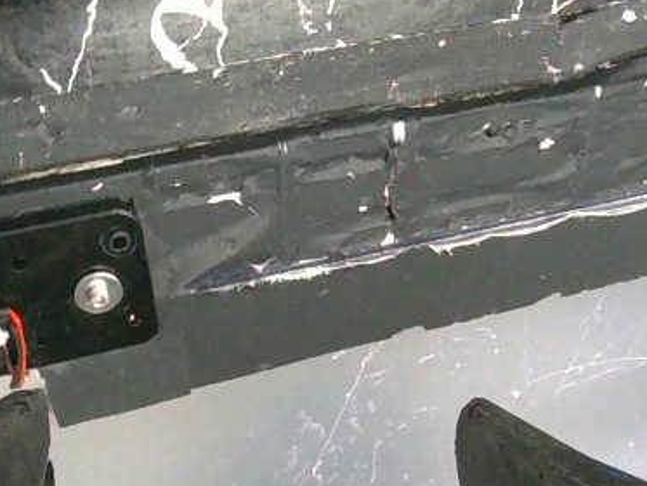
For the spot at (635, 325) versus the spot at (323, 287), closer to the camera is the spot at (323, 287).
The spot at (585, 198) is at a depth of three hundred eighty-six millimetres.
In camera coordinates, the spot at (300, 4) has a depth of two hundred seventy-eight millimetres.
Seen from the camera, the spot at (562, 424) lies at a depth of four hundred ninety millimetres.
In camera coordinates, the spot at (311, 181) has a depth of three hundred twenty-five millimetres.
The spot at (269, 229) appears at a camera distance of three hundred thirty millimetres.
Measured point to point, the spot at (585, 198) and the spot at (562, 424) are one hundred seventy-six millimetres apart.
